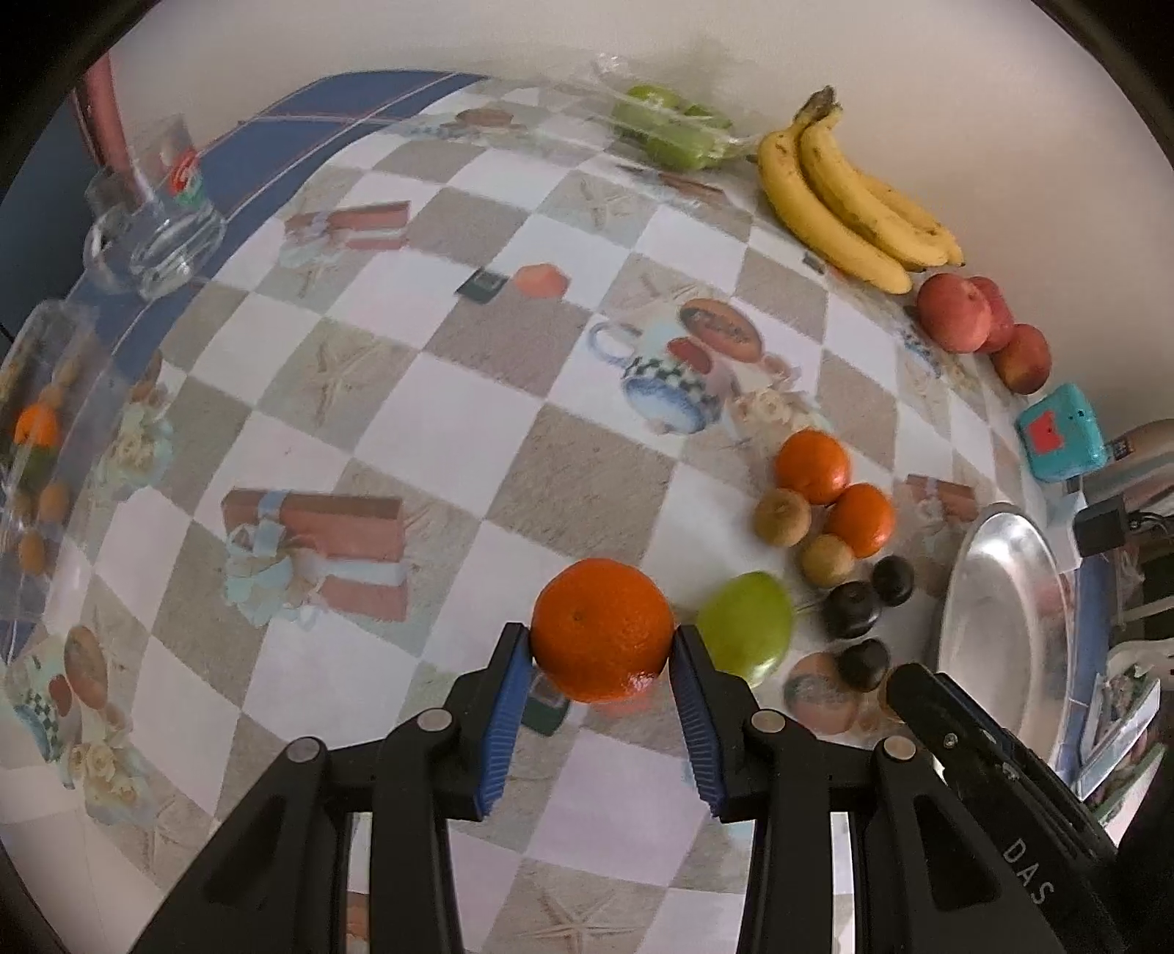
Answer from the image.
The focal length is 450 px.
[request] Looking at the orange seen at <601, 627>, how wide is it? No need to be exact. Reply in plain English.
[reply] A grasp on the orange seen at <601, 627> requires a jaw opening of about 4 cm.
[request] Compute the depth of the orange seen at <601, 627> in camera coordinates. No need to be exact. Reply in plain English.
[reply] The orange seen at <601, 627> lies at roughly 11 cm from the camera.
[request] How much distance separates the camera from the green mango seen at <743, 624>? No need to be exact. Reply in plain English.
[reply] The z-distance from the camera to the green mango seen at <743, 624> is 15 cm.
